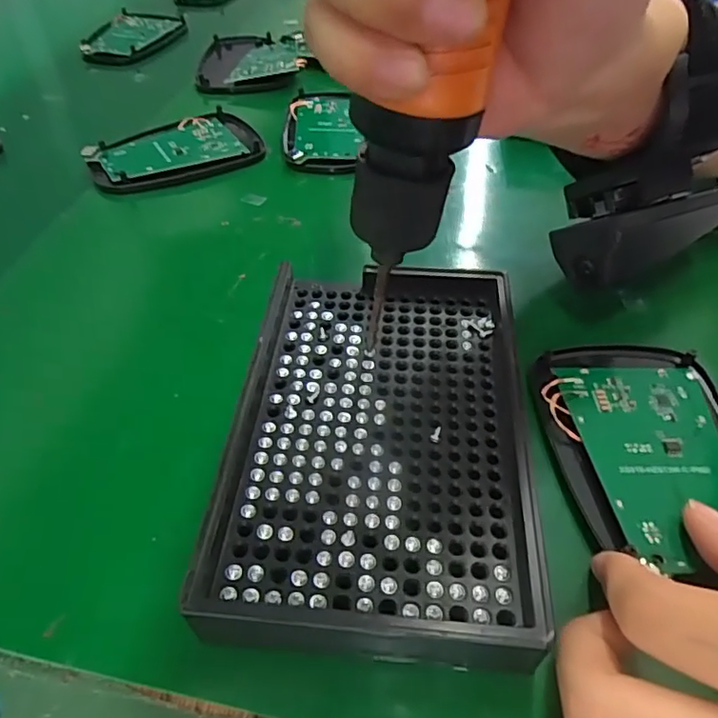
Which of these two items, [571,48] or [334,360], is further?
[334,360]

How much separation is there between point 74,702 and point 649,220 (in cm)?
23.9

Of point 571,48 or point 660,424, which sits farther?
point 660,424

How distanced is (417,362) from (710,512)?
3.90 inches

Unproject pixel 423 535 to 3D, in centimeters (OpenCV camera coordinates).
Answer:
(1.8, 5.0, 15.7)

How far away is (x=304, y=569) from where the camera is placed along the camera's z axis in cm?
15.1

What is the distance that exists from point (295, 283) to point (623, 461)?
5.44 inches

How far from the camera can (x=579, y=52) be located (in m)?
0.13

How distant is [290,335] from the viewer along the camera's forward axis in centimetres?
21.2

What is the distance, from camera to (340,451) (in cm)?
17.7

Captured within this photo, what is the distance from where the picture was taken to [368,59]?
0.389 feet

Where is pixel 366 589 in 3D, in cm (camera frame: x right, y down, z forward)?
(0.2, 6.1, 14.7)

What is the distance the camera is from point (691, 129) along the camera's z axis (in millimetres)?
185

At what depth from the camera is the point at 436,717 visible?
0.14 metres

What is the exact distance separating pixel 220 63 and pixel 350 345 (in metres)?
0.35

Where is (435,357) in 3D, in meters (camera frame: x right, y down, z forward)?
(0.028, -0.001, 0.203)

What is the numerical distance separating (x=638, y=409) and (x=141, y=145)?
0.30 meters

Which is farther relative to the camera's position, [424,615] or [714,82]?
[714,82]

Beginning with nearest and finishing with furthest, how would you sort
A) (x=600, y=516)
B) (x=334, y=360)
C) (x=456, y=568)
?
(x=456, y=568), (x=600, y=516), (x=334, y=360)

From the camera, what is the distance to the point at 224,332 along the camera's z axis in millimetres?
240

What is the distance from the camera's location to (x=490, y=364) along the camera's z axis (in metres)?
0.20

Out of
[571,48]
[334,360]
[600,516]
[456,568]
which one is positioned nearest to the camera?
[571,48]
